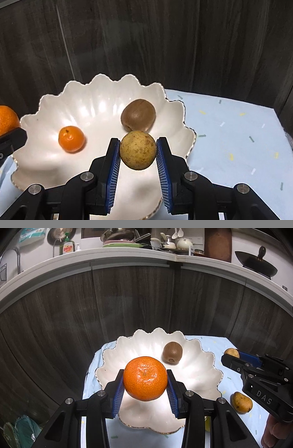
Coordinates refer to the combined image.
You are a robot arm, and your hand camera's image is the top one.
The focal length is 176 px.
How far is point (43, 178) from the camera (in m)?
0.225
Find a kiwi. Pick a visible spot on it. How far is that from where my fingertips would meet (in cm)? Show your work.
Where the fingertips would meet: at (138, 145), depth: about 12.9 cm
Kiwi: at (138, 115), depth: about 28.6 cm
Ahead = object depth - fingertip depth = 28.6 - 12.9 = 15.7 cm
Right of the fingertips: about 0.1 cm
Down from the fingertips: about -0.6 cm
Total distance = sqrt(ahead^2 + right^2 + down^2) = sqrt(15.7^2 + 0.1^2 + (-0.6)^2) = 15.7 cm
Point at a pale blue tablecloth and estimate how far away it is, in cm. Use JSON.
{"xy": [235, 128], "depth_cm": 30.5}
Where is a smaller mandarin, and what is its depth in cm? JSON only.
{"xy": [71, 139], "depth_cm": 26.7}
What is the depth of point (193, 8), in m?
0.515
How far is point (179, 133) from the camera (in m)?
0.256
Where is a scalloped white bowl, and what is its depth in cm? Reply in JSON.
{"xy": [89, 100], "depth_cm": 34.7}
